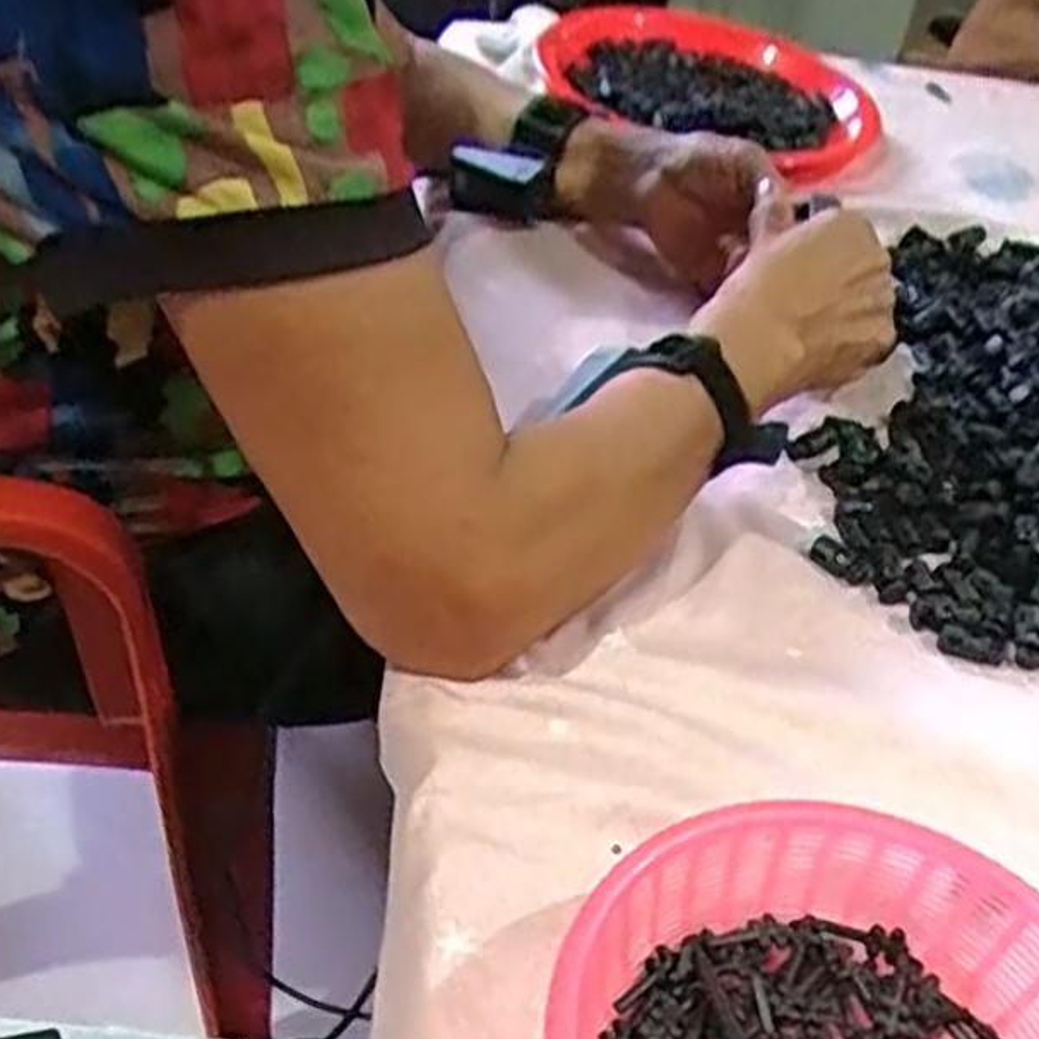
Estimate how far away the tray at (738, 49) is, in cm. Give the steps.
Opposite edges: (547, 27), (875, 151)
Physical size ≈ 26.6 cm
Size in the image = √((875 − 547)² + (151 − 27)²) = 351 px
Focal length ≈ 1200 px
Depth = focal length × physical size ÷ size in the image = 1200 × 26.6 ÷ 351 = 90.9 cm
